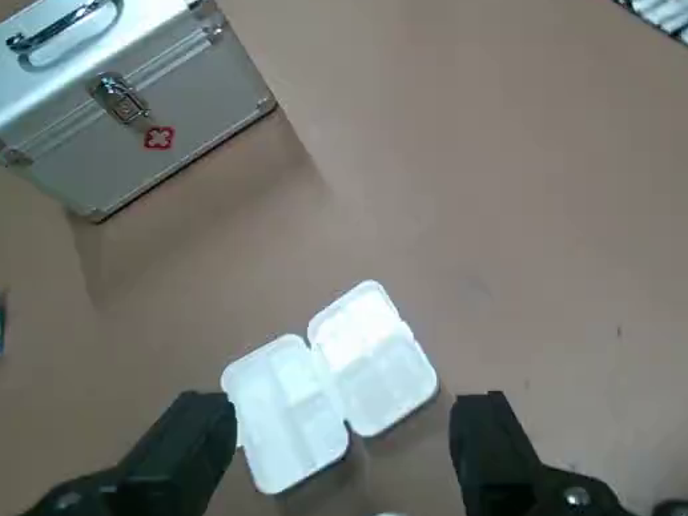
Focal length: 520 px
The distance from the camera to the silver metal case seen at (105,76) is 18.3in.
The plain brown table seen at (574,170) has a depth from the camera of 17.1in.
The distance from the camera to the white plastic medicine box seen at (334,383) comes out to 16.0in.
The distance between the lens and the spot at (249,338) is 18.3in.
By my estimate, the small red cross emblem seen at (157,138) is 21.1in from the camera.
